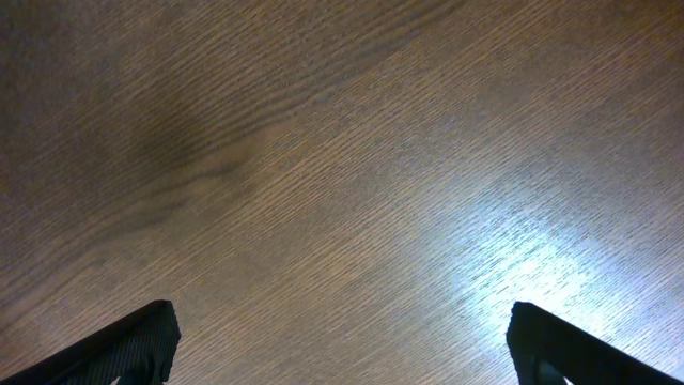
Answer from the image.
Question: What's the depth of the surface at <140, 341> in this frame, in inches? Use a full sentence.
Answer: The range from the camera to the surface at <140, 341> is 3.1 in.

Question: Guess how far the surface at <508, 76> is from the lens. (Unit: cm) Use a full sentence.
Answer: The surface at <508, 76> appears at a camera distance of 21.0 cm.

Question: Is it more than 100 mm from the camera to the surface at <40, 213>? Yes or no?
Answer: yes

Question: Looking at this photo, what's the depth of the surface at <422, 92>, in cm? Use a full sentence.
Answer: From the lens, the surface at <422, 92> is about 20.8 cm away.

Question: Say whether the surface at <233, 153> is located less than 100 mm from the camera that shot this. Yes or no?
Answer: no

